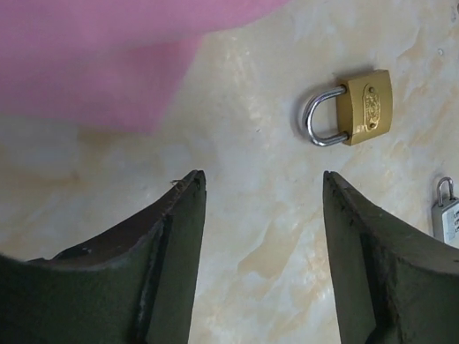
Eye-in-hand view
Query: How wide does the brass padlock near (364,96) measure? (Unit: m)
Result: 0.036 m
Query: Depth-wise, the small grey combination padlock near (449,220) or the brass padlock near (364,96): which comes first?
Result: the brass padlock
